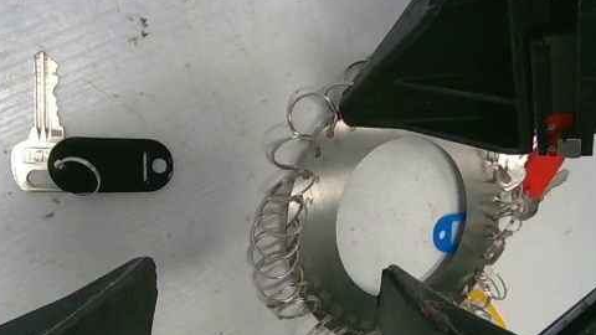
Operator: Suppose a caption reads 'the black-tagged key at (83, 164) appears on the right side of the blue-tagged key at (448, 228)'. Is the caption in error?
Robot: yes
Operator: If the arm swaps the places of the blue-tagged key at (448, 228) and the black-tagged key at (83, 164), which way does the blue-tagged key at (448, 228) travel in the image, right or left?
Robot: left
